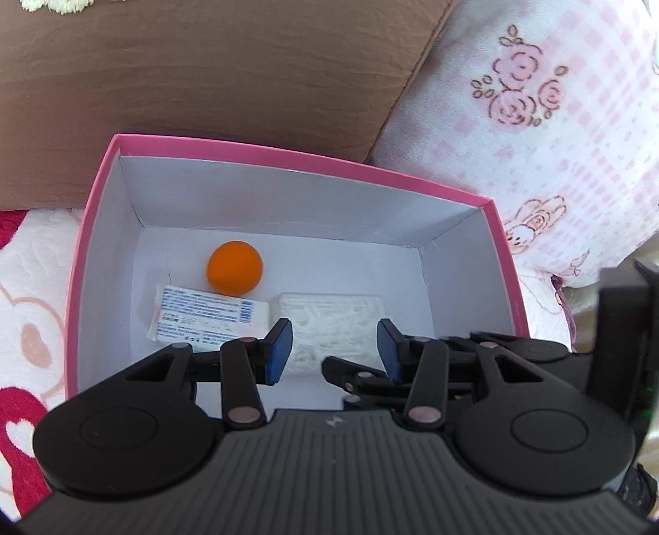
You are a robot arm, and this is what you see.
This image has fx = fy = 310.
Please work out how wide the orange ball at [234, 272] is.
40 millimetres
